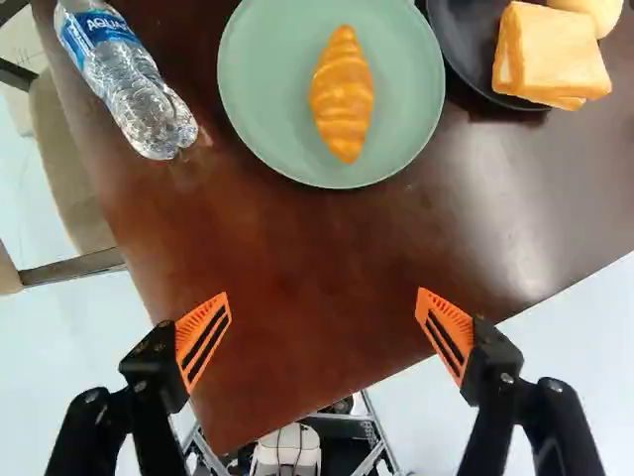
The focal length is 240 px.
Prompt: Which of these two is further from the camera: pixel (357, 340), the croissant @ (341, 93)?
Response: pixel (357, 340)

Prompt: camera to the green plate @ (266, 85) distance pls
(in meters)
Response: approx. 0.265 meters

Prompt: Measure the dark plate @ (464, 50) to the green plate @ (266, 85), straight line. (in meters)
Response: approx. 0.248 meters

